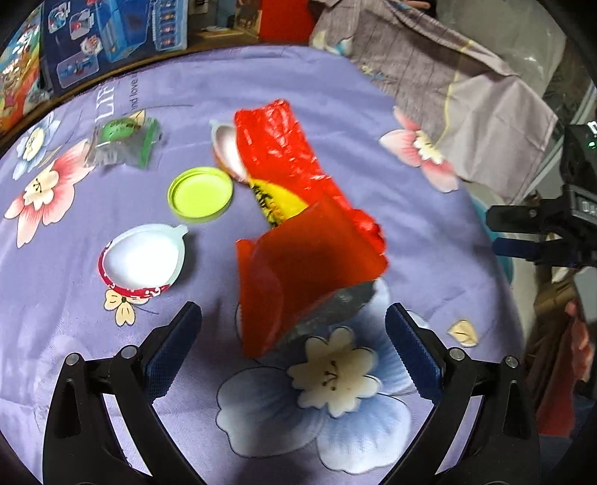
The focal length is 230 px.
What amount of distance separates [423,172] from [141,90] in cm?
44.1

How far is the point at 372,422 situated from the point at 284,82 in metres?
0.433

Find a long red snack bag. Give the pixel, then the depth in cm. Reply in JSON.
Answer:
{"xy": [284, 149], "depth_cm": 20.5}

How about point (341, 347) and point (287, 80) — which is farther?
point (287, 80)

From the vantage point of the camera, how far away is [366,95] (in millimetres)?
307

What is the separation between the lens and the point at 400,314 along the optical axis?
9.2 centimetres

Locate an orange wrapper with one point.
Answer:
[299,276]

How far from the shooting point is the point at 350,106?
29.2 cm

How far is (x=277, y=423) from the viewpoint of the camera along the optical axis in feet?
0.369

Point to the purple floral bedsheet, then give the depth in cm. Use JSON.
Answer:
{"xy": [410, 231], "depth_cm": 20.6}

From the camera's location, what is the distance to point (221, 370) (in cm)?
12.4

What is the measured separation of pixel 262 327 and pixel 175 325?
0.168 ft

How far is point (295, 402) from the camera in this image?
12.2 cm

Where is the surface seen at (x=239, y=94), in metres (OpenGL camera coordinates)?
(-0.075, 0.212, -0.276)

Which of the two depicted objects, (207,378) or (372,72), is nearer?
(207,378)

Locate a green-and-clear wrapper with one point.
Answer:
(123, 140)

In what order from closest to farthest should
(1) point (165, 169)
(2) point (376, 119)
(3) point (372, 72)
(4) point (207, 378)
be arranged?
(4) point (207, 378) → (1) point (165, 169) → (2) point (376, 119) → (3) point (372, 72)

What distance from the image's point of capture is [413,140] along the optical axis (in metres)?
0.275

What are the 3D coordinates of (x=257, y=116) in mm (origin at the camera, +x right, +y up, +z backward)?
(-33, 121, -196)

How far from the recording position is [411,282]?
0.179m

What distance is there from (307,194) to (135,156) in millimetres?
182

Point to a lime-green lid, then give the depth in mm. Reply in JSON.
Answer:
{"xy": [200, 192], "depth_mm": 185}
